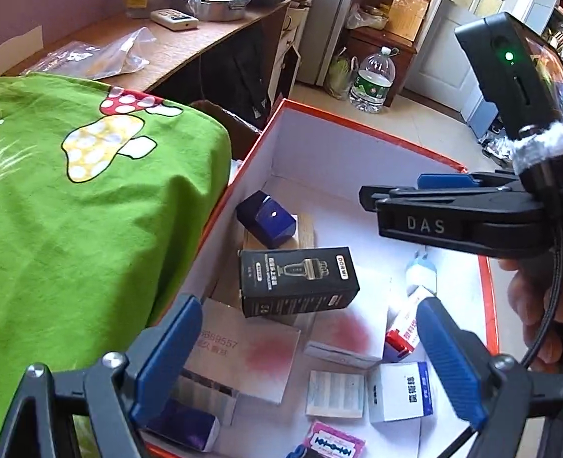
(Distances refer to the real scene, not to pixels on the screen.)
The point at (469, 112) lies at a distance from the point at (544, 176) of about 280.3 cm.
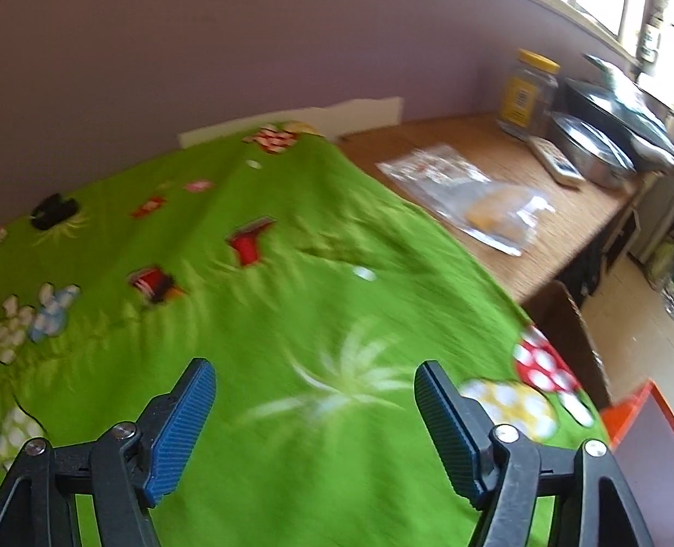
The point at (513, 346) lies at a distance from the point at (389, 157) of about 27.7 cm.
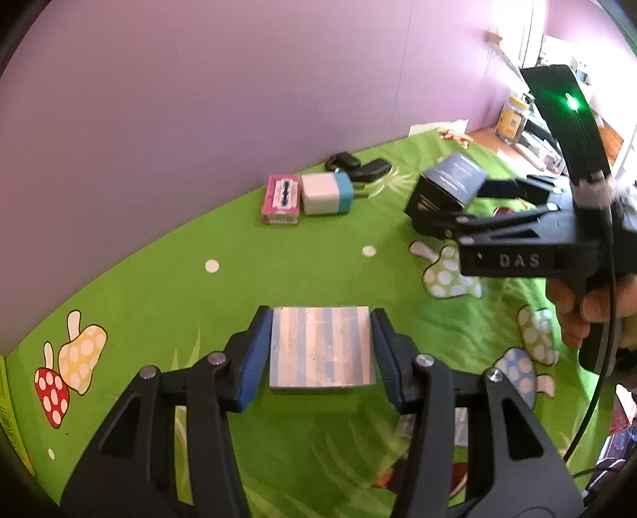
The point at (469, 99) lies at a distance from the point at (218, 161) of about 52.1 cm.
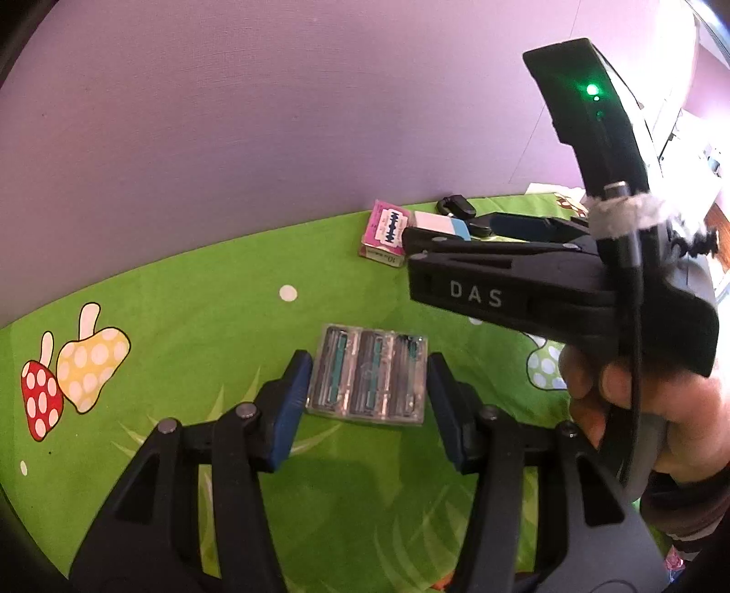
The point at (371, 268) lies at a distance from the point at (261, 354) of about 8.3 cm.
